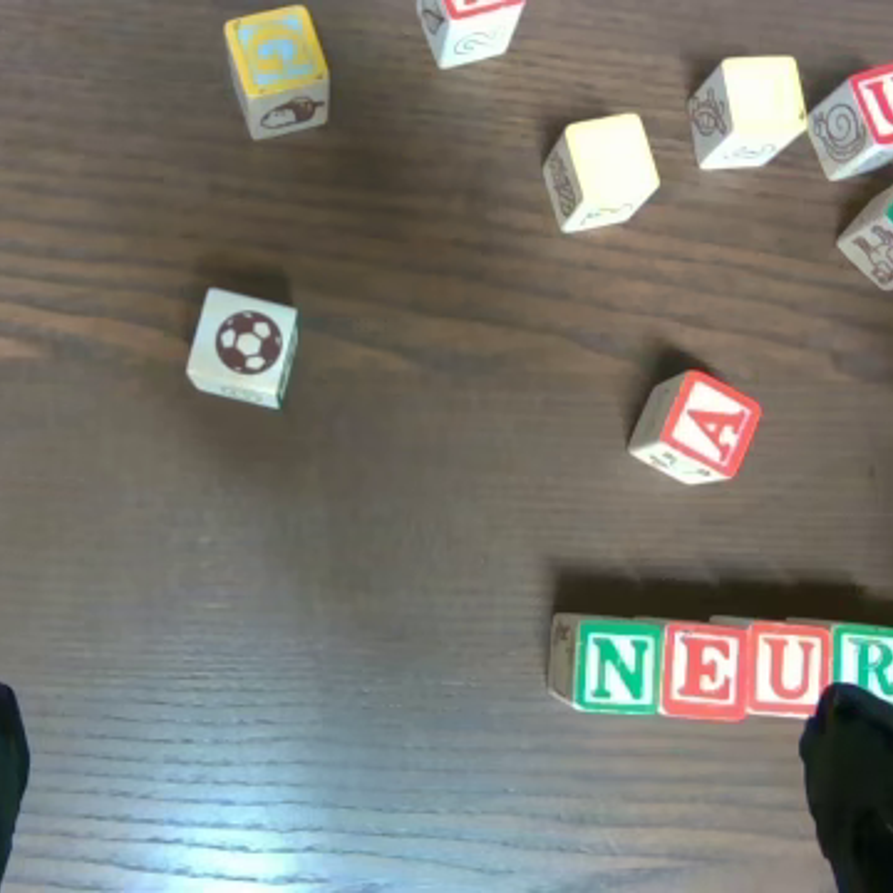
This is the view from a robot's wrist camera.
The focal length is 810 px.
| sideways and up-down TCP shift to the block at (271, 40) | 4.7 centimeters to the left / 7.7 centimeters up |
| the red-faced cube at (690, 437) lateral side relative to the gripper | right |
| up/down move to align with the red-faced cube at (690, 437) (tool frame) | 4.7 centimeters down |
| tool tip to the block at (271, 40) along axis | 24.1 centimeters |
